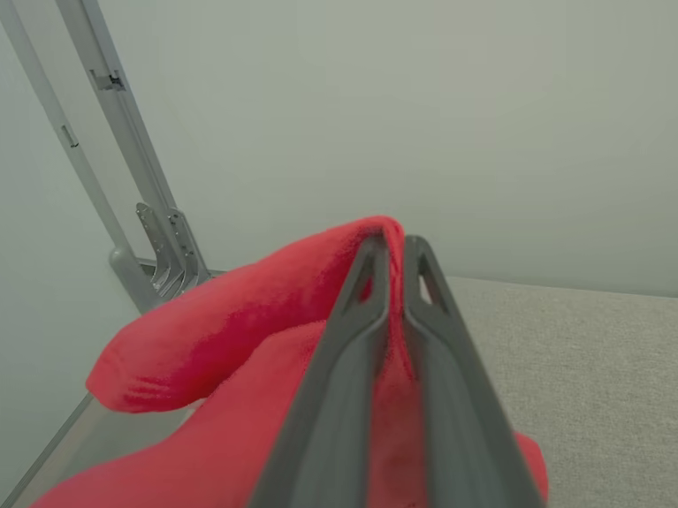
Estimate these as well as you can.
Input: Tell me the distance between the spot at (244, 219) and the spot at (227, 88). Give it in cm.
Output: 25.7 cm.
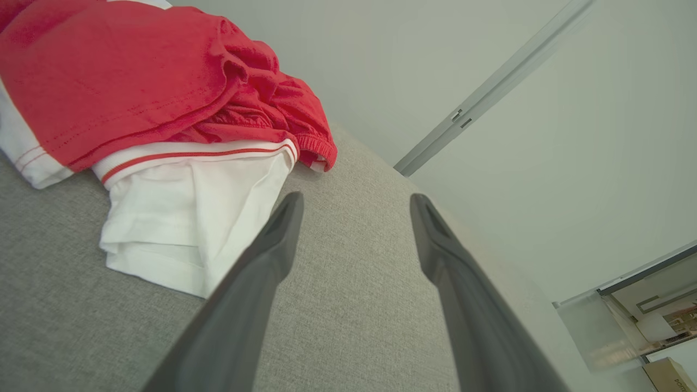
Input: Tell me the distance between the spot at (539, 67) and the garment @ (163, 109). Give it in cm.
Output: 81.5 cm.
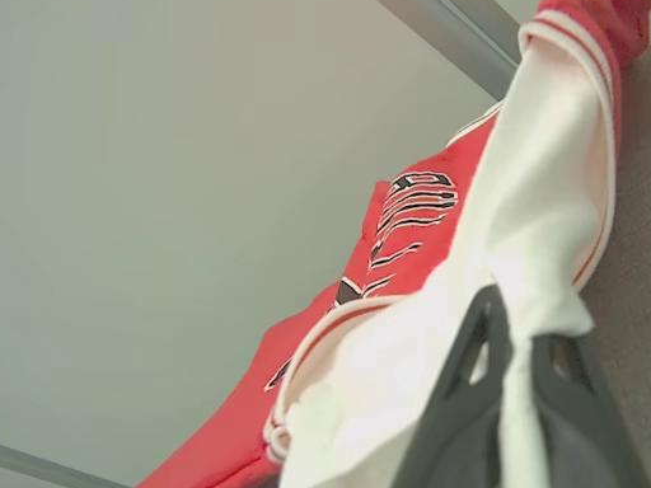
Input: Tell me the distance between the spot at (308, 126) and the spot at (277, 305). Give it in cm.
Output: 26.8 cm.
